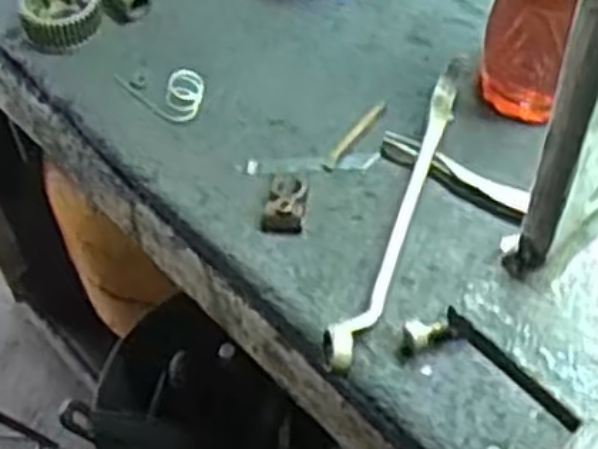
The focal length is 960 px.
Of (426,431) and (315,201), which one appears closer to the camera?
(426,431)

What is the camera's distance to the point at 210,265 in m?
0.652

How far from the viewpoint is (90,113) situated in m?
0.712

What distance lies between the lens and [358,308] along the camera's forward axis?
0.590 m

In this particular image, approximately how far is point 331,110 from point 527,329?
1.402ft

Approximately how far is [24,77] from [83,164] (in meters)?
0.089

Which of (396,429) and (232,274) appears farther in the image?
(232,274)

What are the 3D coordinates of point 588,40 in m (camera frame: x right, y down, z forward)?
(0.065, -0.041, 0.218)

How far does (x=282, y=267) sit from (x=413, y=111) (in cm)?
15.2

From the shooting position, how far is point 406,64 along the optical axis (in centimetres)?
71.2

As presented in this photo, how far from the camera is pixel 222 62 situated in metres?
0.737

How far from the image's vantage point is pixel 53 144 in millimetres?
764

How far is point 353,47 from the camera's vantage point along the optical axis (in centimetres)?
73.5

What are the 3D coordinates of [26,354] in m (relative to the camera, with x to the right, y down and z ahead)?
(-0.435, 0.207, 1.527)

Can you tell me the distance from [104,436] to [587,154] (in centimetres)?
84.8

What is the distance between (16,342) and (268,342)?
3.216 feet

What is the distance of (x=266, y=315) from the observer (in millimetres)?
632

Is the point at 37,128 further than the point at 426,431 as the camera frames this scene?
Yes

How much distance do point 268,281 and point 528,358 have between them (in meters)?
0.333

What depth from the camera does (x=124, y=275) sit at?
48.03 inches

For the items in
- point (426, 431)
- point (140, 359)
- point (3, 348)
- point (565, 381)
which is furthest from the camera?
point (3, 348)

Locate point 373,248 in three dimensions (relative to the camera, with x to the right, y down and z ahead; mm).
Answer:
(48, 16, 627)

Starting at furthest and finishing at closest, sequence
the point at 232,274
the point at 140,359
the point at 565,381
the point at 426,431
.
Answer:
the point at 140,359 > the point at 232,274 > the point at 426,431 > the point at 565,381
